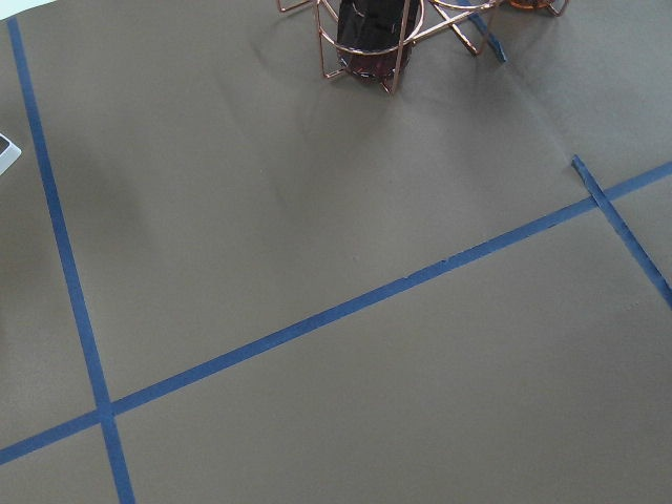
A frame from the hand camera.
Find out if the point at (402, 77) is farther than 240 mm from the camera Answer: Yes
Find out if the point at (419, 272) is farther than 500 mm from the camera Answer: No
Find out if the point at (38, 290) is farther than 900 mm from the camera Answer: No
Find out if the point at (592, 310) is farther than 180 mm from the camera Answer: Yes
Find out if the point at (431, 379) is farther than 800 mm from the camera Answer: No
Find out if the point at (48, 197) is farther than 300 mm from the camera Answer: Yes
